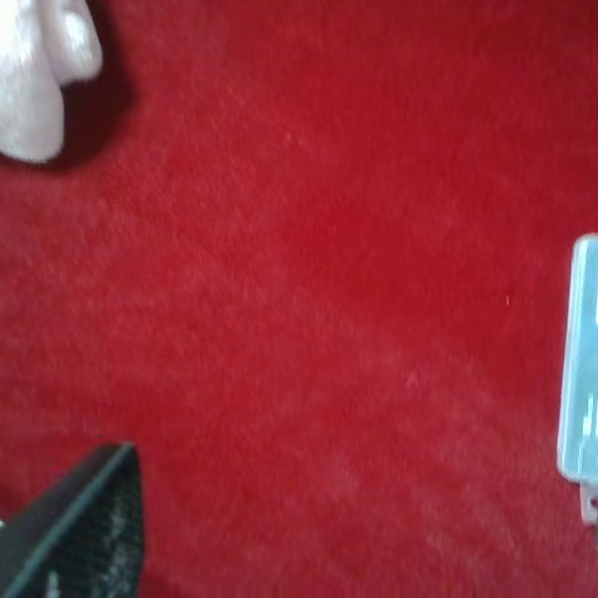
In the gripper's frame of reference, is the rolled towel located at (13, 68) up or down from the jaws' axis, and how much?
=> 40 mm up
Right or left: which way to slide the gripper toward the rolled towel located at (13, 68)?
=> left
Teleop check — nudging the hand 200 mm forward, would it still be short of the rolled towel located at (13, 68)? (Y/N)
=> Y
